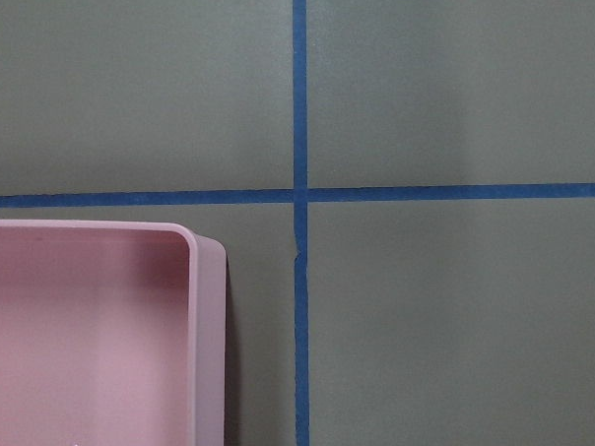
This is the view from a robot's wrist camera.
Question: For this image, determine the depth of the surface at 267,340. Answer in millimetres.
Answer: 339 millimeters

Question: For this image, determine the depth of the surface at 454,322. Answer in millimetres.
Answer: 330 millimeters

Question: For this image, determine the depth of the surface at 25,396. Answer in millimetres.
Answer: 347 millimeters

Question: For this image, determine the depth of the surface at 216,192. Answer in millimetres.
Answer: 345 millimeters

Question: For this image, determine the depth of the surface at 514,212. Answer in millimetres.
Answer: 329 millimeters

Question: For this image, determine the depth of the surface at 422,236. Answer in millimetres.
Answer: 333 millimeters

